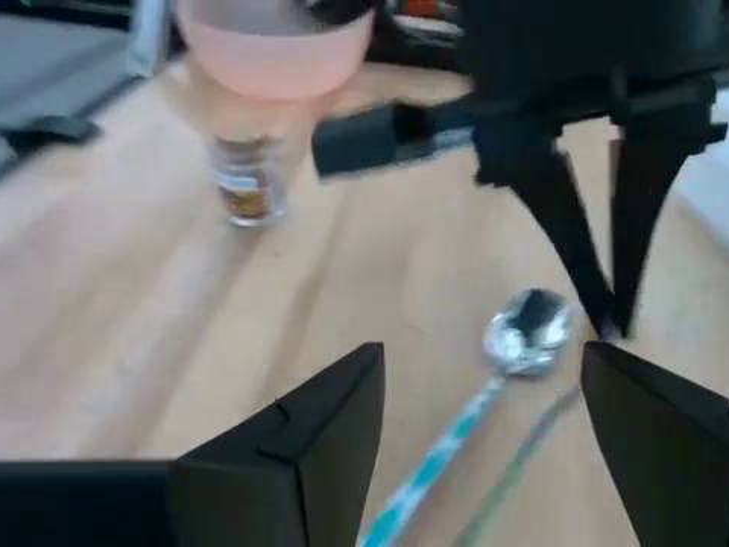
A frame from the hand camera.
Determine whether the gripper is lined up with the metal spoon to a tolerance of 5 cm. True or false? -> false
How far forward is the metal spoon, measured from the fingertips along where the gripper points, in cm? -> 13.1 cm
